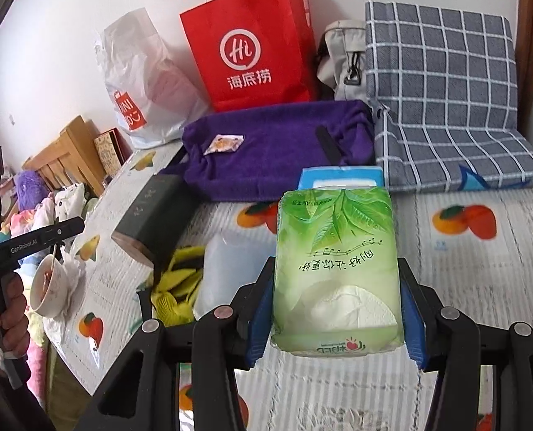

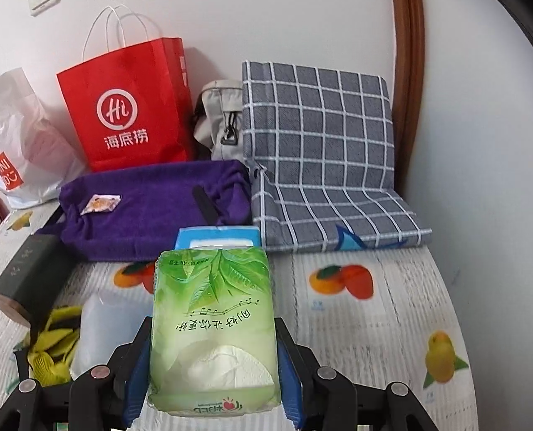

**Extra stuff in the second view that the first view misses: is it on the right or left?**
right

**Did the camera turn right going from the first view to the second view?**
yes

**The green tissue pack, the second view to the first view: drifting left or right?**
right

